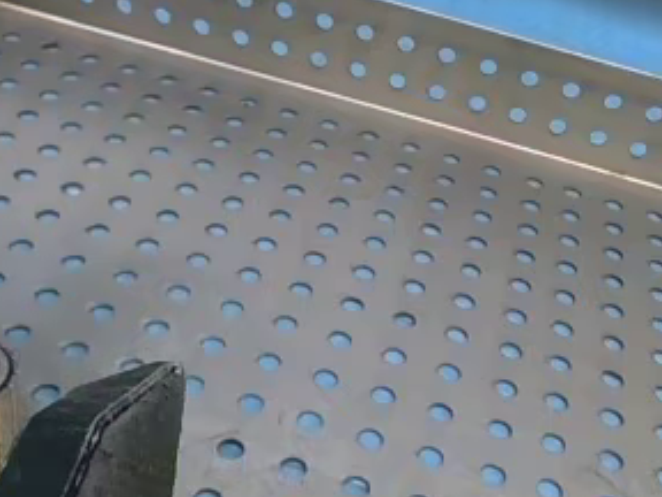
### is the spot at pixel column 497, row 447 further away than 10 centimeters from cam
yep

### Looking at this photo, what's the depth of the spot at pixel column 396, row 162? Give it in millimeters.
approx. 318 millimeters

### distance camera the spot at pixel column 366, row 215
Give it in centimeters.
approx. 29.1 centimeters

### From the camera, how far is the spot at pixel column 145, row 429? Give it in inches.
approx. 3.4 inches

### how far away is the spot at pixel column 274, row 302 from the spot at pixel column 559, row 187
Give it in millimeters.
approx. 127 millimeters

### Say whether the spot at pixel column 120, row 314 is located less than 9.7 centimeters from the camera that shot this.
nope

